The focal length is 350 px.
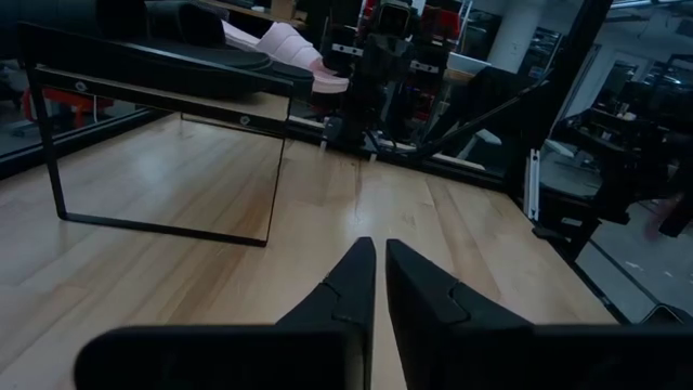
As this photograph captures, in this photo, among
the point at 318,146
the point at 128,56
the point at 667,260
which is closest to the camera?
the point at 128,56

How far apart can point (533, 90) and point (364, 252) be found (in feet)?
2.326

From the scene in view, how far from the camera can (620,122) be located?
2.432ft

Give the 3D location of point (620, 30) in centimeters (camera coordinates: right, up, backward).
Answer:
(304.4, 187.7, -388.2)

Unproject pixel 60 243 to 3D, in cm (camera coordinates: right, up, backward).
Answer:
(-26.5, -4.1, -31.8)

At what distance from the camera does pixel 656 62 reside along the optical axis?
3830mm

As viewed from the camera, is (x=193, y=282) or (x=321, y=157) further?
(x=321, y=157)

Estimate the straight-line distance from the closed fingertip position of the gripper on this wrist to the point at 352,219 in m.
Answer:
0.383

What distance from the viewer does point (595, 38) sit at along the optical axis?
0.616m

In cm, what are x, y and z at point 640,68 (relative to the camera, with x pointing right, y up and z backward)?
(327.2, 145.7, -389.3)

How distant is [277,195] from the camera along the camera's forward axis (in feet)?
1.651

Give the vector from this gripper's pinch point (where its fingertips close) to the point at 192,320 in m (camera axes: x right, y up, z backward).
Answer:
(-0.135, -0.078, -0.169)

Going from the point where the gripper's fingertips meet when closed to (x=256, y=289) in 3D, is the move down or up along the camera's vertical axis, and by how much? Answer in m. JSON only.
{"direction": "down", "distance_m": 0.066}

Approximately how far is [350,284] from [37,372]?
25.9 cm

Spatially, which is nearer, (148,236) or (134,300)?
(134,300)

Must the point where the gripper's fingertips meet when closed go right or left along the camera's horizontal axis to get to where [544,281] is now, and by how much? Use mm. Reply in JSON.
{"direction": "right", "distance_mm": 253}

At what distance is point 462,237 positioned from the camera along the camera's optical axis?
525 millimetres

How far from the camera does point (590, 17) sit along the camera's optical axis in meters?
0.602

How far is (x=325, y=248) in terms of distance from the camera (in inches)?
16.26

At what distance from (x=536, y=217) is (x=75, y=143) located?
76.8 centimetres

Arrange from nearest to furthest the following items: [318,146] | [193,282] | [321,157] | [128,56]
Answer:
[128,56], [193,282], [321,157], [318,146]

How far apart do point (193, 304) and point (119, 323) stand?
5.3 centimetres

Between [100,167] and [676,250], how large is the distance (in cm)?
427.5

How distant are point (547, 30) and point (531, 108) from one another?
422.5 centimetres

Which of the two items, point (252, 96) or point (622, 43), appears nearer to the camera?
point (252, 96)

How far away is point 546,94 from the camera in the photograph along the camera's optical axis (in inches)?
26.41

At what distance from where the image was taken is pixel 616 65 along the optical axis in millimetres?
3965
